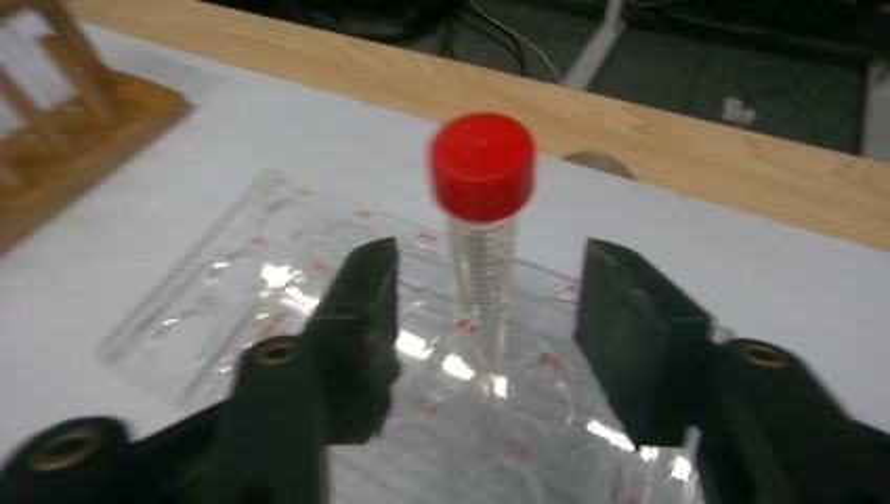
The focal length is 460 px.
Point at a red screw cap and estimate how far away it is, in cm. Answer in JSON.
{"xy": [483, 148], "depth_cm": 8.5}
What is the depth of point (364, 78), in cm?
35.7
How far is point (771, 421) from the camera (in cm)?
5.3
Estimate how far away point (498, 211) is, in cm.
8.7
